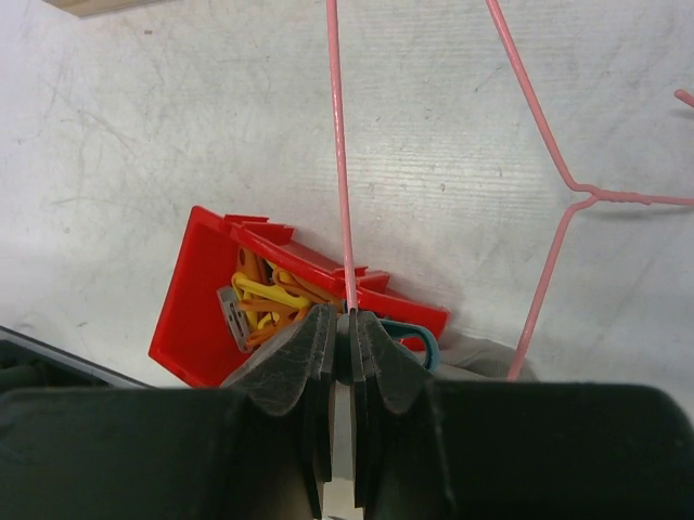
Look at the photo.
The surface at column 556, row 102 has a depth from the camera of 262 mm.
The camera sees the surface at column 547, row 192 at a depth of 266 mm.
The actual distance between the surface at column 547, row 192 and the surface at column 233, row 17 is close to 293 mm.
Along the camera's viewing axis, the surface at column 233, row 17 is 362 mm out.
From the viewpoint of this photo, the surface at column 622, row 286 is 251 mm away.
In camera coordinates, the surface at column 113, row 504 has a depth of 29 mm.
